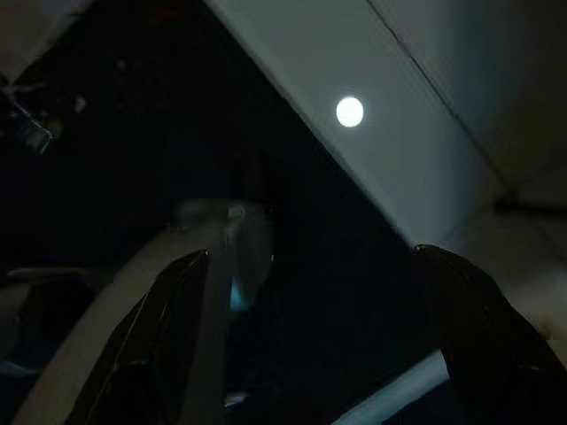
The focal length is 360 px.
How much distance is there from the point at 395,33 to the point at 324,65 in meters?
0.133

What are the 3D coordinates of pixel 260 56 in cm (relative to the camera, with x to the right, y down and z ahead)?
(-3.7, -26.3, 61.0)

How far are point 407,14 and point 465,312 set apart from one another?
0.657m

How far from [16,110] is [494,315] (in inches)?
32.66

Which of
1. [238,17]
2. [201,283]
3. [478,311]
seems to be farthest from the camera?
[238,17]

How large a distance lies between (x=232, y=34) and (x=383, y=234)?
0.461m

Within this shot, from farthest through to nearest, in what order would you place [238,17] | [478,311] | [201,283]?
1. [238,17]
2. [201,283]
3. [478,311]

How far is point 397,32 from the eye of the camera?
61.8cm

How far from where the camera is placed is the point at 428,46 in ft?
2.024

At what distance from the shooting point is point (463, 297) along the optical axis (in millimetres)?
85

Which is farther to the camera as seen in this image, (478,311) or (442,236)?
(442,236)

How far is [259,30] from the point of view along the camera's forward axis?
604mm

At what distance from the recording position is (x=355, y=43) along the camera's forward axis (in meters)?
0.620

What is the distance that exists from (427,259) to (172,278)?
0.071 metres

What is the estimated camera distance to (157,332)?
7.5 cm

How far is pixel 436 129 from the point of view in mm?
640

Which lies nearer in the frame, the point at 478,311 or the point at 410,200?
the point at 478,311

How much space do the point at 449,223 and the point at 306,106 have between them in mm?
336

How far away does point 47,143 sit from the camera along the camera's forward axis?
687 mm

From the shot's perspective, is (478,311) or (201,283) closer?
(478,311)

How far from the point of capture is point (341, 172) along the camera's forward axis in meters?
0.678

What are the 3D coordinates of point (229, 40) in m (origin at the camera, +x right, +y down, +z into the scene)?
(-0.094, -0.302, 0.635)

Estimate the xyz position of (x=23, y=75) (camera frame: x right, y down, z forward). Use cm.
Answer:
(-47.1, -24.7, 65.3)
